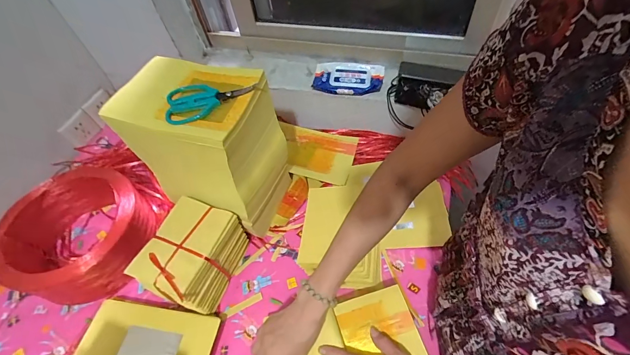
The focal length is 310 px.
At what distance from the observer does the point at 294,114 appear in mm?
843

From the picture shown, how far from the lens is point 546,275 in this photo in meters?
0.225

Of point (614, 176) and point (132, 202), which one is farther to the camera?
point (132, 202)

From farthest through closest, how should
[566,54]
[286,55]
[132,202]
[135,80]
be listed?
[286,55] → [132,202] → [135,80] → [566,54]

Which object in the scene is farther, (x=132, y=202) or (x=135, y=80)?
(x=132, y=202)

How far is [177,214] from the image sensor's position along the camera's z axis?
0.602m

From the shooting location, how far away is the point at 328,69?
2.531 feet

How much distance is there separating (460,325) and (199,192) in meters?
0.490

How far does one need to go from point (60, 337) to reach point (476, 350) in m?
0.745

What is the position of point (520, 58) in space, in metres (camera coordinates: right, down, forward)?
(0.158, -0.091, 0.232)

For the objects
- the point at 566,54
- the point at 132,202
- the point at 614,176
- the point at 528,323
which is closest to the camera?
the point at 614,176

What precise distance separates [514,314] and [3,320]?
0.900 metres

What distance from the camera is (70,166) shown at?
0.877m

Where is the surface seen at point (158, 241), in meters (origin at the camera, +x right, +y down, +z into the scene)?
(-0.278, 0.114, 0.570)

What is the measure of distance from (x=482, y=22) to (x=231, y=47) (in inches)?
24.48

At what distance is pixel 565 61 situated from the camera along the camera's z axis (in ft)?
0.664

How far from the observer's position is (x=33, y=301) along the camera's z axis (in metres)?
0.671

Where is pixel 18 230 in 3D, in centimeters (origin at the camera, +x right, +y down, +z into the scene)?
(-58.7, 10.4, 64.3)

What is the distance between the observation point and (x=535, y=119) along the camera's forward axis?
0.218 metres

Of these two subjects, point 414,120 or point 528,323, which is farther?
point 414,120

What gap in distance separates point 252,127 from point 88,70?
69.4 cm

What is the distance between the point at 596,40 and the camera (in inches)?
7.40

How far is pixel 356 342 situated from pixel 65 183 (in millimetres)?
676
